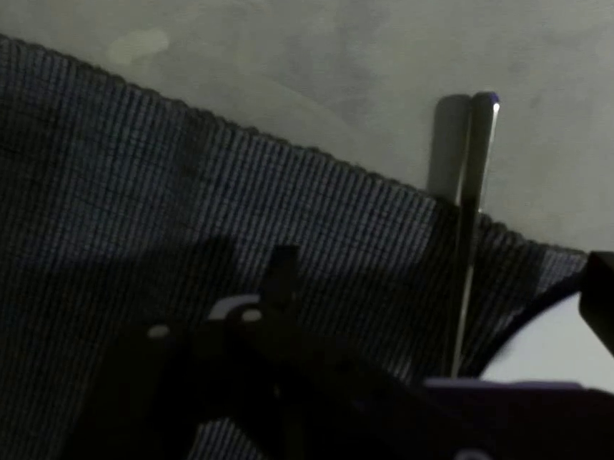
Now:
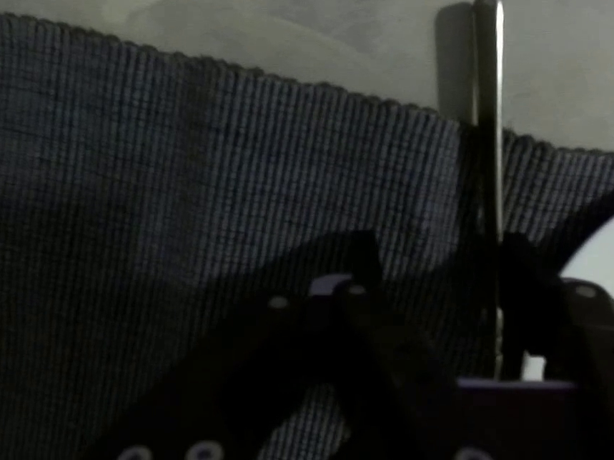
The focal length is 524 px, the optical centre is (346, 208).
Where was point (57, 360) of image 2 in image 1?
[25, 371]
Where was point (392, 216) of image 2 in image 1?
[361, 277]
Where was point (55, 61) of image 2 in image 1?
[58, 91]
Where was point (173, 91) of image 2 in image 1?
[170, 136]
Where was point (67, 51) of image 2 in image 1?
[71, 85]
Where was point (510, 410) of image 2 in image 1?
on the gripper
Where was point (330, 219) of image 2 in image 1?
[304, 272]
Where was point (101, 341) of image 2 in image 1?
[71, 358]
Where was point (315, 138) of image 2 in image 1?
[299, 197]
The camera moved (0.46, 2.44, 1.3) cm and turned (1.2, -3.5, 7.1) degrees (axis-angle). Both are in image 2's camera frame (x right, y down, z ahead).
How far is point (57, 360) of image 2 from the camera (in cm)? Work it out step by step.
Match in image 1: (25, 371)
Lens distortion: small
Without the rotation = (25, 371) rotated by (-1.2, 3.5, -7.1) degrees = (88, 413)
Parallax in y = 413 - 360 = 53 px
Pixels from centre = 413 - 208 = 205 px
Depth = (focal length × move down - pixels from centre × move ahead) / parallax = (524 × 2.44 - 205 × 1.3) / 53 = (1278.56 - 266.5) / 53 = 1012.06 / 53 = 19.1 cm
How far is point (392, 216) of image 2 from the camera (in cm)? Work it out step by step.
Match in image 1: (361, 277)
Lens distortion: small
Without the rotation = (361, 277) rotated by (-1.2, 3.5, -7.1) degrees = (402, 284)
Parallax in y = 284 - 216 = 68 px
Pixels from centre = 284 - 208 = 76 px
Depth = (focal length × move down - pixels from centre × move ahead) / parallax = (524 × 2.44 - 76 × 1.3) / 68 = (1278.56 - 98.8) / 68 = 1179.76 / 68 = 17.3 cm
